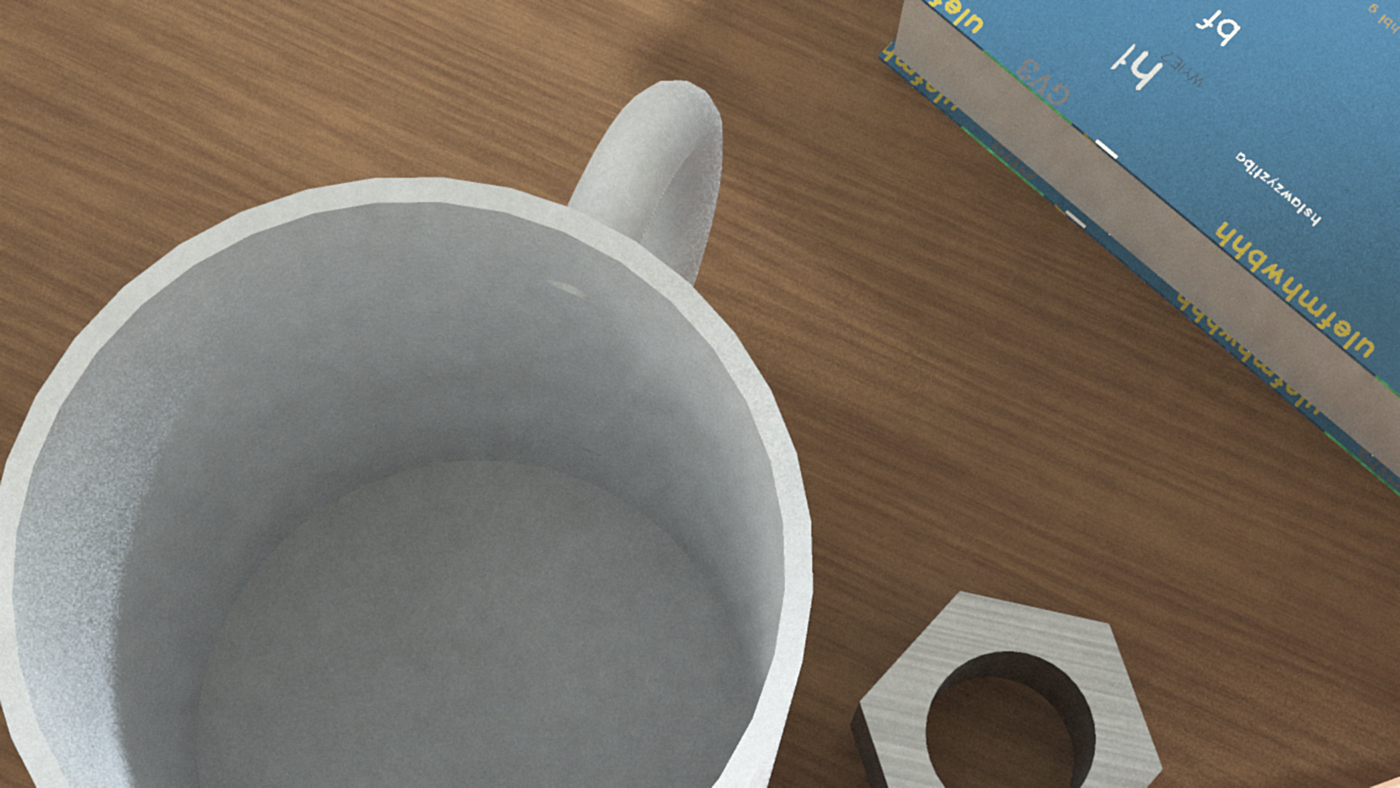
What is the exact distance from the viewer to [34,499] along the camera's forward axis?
0.269 m

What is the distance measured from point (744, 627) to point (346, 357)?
2.85 inches

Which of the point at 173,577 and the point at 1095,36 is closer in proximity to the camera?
the point at 173,577

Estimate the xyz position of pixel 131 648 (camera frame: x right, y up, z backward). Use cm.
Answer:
(-7.5, -3.4, -32.2)

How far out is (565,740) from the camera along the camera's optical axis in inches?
14.46

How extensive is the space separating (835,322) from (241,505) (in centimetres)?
10.1

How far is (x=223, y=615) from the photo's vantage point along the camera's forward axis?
370 millimetres

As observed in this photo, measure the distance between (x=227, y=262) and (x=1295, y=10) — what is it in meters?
0.181

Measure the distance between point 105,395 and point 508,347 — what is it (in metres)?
0.062

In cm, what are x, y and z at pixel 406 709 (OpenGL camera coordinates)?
(-4.4, -4.8, -36.8)

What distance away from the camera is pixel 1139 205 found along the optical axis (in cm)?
38.0

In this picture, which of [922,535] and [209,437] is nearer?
[209,437]

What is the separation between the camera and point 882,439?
38.6 centimetres

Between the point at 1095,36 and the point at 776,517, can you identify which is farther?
the point at 1095,36

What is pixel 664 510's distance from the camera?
36.5cm

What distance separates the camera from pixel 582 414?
34.4cm

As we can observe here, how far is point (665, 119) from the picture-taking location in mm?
299
